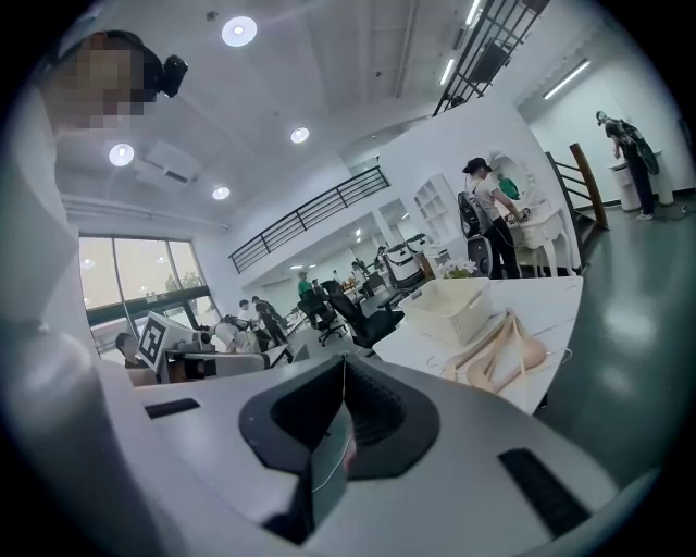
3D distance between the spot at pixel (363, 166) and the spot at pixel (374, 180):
0.59 m.
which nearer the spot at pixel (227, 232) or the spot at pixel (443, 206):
The spot at pixel (443, 206).
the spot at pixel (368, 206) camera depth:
4.71 m.
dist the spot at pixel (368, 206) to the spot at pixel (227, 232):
4.94 m.
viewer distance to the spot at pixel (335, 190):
4.73 m.
